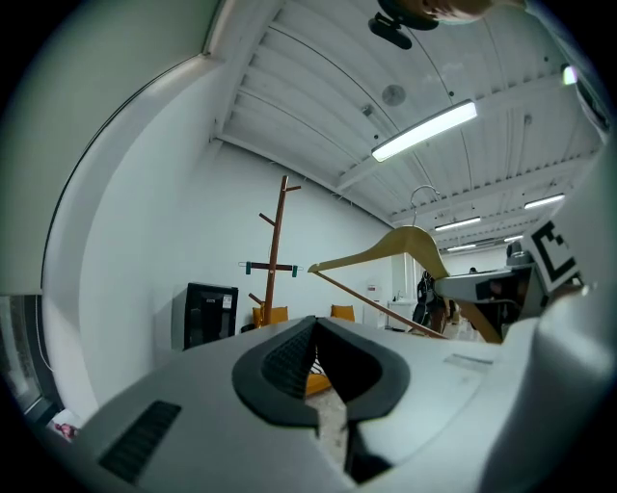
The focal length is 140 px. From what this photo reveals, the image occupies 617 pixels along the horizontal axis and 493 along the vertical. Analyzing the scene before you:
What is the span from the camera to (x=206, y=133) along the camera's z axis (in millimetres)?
1151

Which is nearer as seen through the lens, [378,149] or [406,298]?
[378,149]

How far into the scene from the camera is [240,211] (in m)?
1.578

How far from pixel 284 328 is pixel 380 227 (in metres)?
3.810

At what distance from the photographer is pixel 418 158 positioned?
1690 mm

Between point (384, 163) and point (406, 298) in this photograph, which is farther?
point (406, 298)

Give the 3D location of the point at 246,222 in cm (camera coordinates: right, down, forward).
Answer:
(-73.7, -26.5, 159.7)

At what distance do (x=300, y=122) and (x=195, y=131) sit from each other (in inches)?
46.53

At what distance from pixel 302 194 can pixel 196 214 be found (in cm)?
145.8

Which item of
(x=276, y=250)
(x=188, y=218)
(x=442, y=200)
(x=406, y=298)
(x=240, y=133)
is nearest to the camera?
(x=276, y=250)

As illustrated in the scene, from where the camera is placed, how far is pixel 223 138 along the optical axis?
4.715 ft

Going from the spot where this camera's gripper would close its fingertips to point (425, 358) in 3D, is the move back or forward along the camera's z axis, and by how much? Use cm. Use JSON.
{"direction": "back", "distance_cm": 6.9}

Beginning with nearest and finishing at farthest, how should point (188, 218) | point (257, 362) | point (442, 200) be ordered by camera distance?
point (257, 362)
point (188, 218)
point (442, 200)

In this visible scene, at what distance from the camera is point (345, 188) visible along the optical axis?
246.9cm

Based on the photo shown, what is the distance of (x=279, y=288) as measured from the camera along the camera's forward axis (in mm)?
1665

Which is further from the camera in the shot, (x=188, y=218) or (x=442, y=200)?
(x=442, y=200)

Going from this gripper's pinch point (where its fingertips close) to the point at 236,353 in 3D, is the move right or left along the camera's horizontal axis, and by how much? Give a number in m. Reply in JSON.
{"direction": "left", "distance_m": 0.044}

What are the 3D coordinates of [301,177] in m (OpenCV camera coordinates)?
(-0.140, -1.105, 2.225)

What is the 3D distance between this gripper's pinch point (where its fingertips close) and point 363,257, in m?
0.182

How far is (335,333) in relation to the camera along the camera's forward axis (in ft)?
0.280

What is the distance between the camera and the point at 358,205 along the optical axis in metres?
2.806

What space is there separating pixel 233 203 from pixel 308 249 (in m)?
1.138

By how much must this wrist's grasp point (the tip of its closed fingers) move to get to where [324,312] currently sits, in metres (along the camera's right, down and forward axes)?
(0.199, 0.905, 1.858)

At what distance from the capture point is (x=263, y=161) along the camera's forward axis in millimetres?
1878

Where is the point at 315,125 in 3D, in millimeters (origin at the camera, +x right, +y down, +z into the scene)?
(71, -1483, 1492)

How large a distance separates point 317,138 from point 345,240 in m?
1.673

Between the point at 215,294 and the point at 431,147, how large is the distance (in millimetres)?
3019
